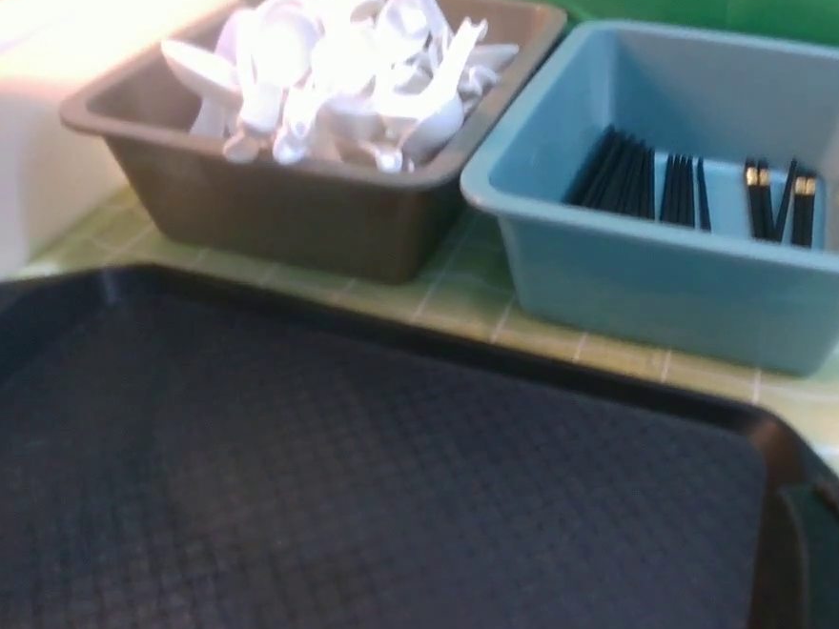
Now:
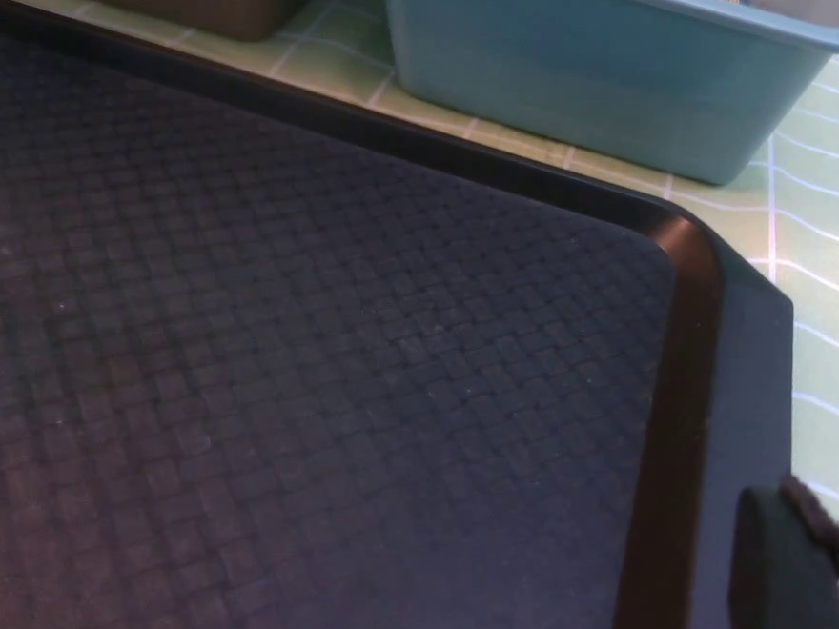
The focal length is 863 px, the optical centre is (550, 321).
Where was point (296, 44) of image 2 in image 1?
[436, 282]
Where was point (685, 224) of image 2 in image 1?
[772, 425]
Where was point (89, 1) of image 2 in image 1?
[276, 263]
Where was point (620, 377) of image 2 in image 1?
[721, 576]
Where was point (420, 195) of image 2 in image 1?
[544, 414]
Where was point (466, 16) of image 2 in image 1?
[572, 264]
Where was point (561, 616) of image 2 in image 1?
out of view
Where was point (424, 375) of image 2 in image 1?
[556, 584]
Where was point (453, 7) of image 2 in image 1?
[561, 258]
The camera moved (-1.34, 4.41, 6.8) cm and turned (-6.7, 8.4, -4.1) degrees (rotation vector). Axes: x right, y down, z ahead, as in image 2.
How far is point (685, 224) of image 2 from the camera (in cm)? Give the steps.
Same point in image 1: (772, 425)
Lens distortion: small
Corrected for the turn = (772, 425) rotated by (6.7, -8.4, 4.1) degrees = (636, 333)
Disparity in y = 333 − 224 = 109 px
Pixels from centre = 333 − 321 = 12 px
Depth = (focal length × move down − pixels from centre × move ahead) / disparity = (863 × 4.41 − 12 × 6.8) / 109 = (3805.83 − 81.6) / 109 = 3724.23 / 109 = 34.2 cm
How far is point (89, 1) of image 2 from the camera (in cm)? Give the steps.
Same point in image 1: (276, 263)
Lens distortion: small
Corrected for the turn = (276, 263) rotated by (6.7, -8.4, 4.1) degrees = (132, 128)
Disparity in y = 128 − 1 = 127 px
Pixels from centre = 128 − 321 = -193 px
Depth = (focal length × move down − pixels from centre × move ahead) / disparity = (863 × 4.41 − (-193) × 6.8) / 127 = (3805.83 − (-1312.4)) / 127 = 5118.23 / 127 = 40.3 cm
